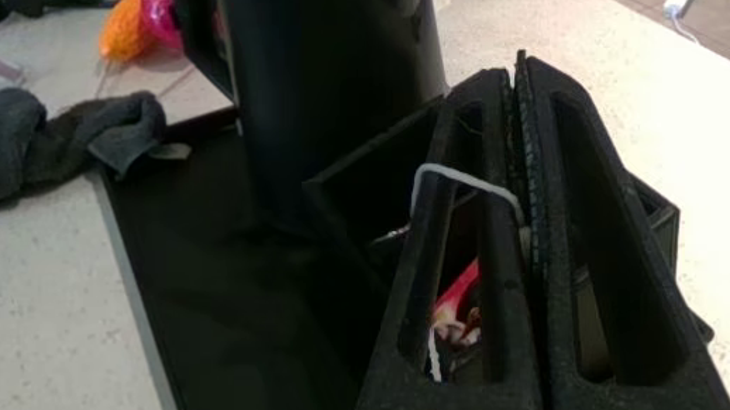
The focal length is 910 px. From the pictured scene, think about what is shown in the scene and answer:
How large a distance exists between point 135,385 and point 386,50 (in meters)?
0.22

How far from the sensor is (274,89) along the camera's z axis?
1.651 feet

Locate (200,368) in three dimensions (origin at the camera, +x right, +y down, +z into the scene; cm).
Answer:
(-8.3, 8.3, 48.3)

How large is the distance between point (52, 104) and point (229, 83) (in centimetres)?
21.8

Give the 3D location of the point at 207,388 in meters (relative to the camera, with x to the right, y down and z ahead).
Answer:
(-0.077, 0.090, 0.471)

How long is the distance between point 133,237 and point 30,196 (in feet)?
0.35

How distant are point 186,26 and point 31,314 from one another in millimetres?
202

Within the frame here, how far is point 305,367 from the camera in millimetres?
471

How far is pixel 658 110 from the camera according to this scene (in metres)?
0.61

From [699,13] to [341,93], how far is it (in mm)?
2040

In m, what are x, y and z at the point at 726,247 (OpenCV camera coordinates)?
(0.202, 0.024, 0.494)

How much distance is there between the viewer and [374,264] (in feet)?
1.45

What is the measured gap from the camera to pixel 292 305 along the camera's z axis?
51.0cm

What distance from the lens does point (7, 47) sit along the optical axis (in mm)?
849

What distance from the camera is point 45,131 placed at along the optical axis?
0.65 meters

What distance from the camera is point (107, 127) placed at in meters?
0.65

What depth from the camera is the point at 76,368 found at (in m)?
0.50

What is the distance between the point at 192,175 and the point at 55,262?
0.344 feet
